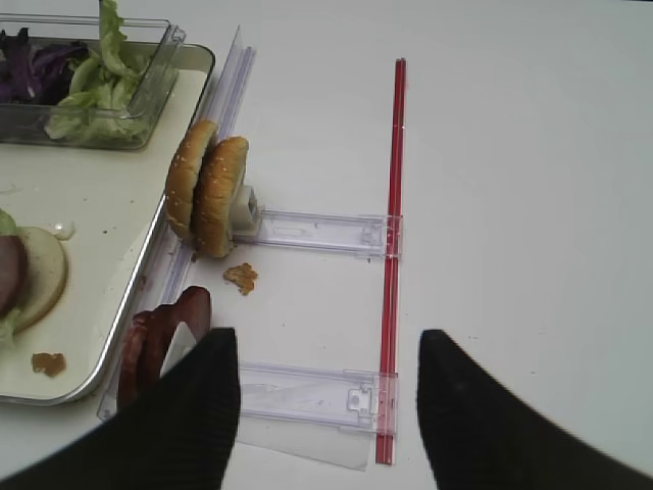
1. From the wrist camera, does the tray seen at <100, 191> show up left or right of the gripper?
left
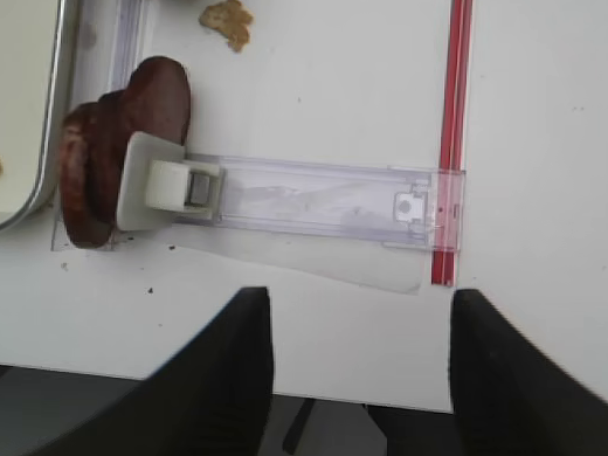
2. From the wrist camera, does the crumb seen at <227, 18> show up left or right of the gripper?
left
